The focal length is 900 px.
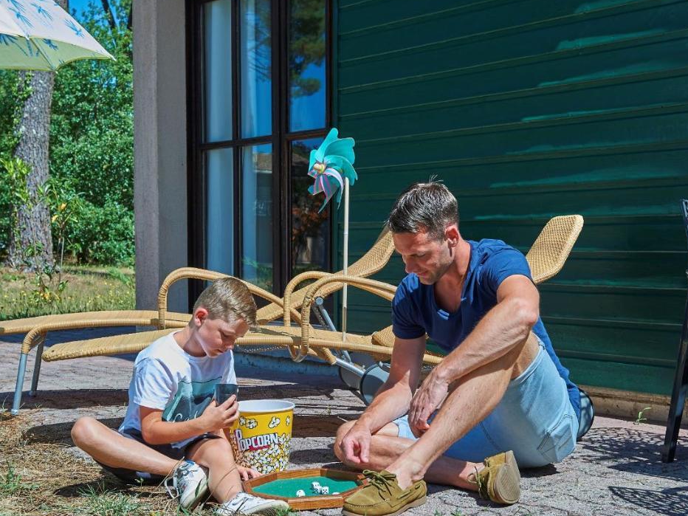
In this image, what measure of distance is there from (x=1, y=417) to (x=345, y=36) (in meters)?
3.18

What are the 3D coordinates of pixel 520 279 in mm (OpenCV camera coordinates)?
(557, 68, 2830)

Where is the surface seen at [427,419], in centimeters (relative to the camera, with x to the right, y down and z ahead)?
(26, 50, 275)

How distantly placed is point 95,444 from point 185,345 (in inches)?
16.8

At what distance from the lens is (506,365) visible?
9.05 ft

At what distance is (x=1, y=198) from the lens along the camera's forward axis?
2080 cm

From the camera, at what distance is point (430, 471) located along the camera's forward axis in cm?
308

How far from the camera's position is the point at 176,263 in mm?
7361

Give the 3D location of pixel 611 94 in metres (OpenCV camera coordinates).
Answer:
(1.31, -0.80, 4.39)

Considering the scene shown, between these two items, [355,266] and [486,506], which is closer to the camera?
[486,506]

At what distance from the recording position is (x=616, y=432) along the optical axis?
4.00 metres

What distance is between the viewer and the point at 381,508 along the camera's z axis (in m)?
2.63

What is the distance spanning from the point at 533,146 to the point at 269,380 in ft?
7.55

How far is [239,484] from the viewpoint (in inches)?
110

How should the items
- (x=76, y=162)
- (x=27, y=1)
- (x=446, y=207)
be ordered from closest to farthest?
(x=446, y=207), (x=27, y=1), (x=76, y=162)

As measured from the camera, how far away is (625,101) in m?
4.34

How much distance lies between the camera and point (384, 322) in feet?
18.5

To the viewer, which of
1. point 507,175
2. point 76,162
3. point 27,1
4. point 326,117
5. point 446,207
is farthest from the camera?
point 76,162

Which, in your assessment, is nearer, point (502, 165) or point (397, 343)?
point (397, 343)

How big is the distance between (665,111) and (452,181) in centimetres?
135

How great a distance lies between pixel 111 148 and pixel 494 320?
2068 centimetres

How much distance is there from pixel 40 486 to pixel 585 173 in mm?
2922

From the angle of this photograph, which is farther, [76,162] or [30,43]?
[76,162]
